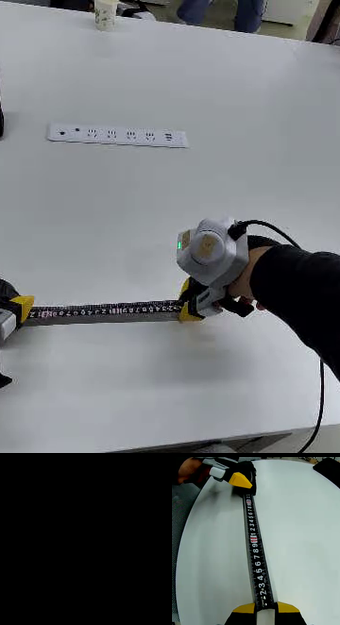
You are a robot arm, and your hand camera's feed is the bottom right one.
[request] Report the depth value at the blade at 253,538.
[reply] ~14.6 cm
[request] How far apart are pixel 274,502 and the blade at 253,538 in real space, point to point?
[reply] ~11.3 cm
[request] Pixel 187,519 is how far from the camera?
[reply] ~23.4 cm
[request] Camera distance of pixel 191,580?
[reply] ~14.3 cm
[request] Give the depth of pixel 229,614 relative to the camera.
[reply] ~10.8 cm
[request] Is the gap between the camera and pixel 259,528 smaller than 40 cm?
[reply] yes
